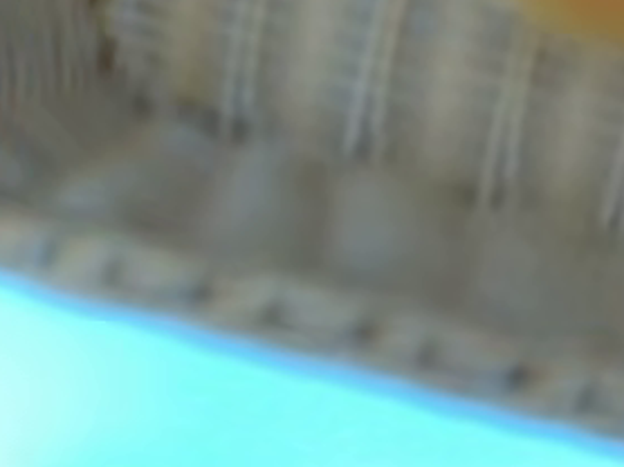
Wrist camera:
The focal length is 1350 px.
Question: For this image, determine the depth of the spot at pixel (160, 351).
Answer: roughly 10.6 inches

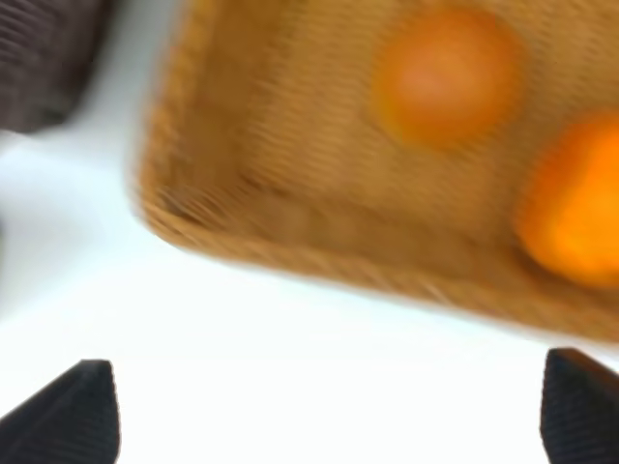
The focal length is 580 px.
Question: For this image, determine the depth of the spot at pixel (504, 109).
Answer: roughly 10.0 inches

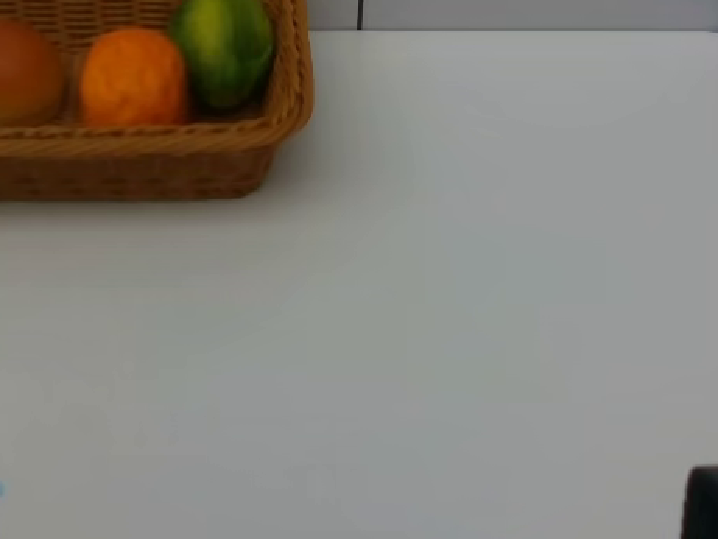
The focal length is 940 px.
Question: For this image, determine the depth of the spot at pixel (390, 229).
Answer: roughly 20.8 inches

